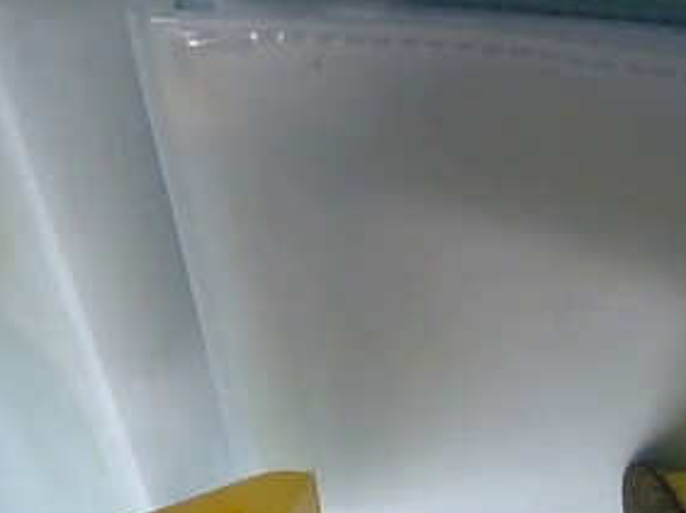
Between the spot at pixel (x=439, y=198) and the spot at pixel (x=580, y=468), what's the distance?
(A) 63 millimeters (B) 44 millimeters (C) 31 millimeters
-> C
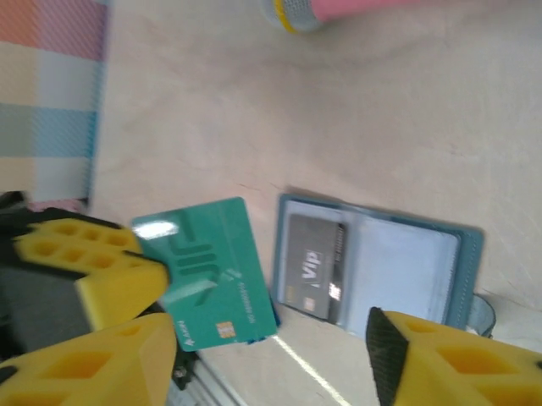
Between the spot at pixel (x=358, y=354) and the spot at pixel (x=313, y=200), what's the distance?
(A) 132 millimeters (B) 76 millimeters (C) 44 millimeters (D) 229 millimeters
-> A
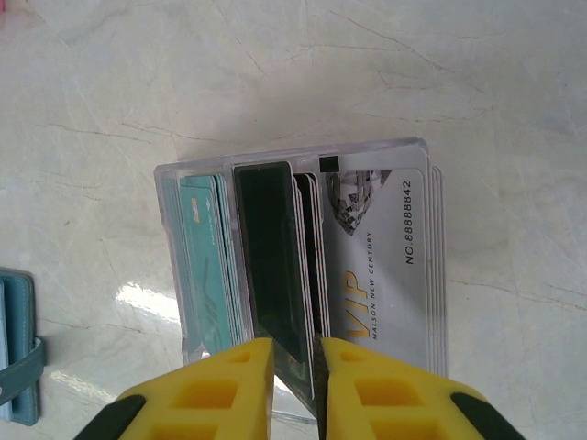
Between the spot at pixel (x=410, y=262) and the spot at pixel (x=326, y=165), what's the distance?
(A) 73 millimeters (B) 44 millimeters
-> B
